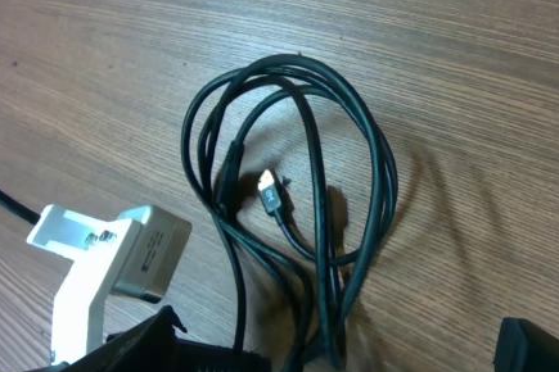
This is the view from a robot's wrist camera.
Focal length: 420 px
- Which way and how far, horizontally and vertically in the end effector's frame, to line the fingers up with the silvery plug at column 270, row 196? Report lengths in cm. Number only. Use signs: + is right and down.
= -4.9, 5.2
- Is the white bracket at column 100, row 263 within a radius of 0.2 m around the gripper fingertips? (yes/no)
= yes
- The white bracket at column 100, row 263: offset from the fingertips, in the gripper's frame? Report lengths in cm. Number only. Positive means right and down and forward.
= -10.6, 3.6, 7.8
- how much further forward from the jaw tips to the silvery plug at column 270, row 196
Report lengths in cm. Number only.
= 17.8
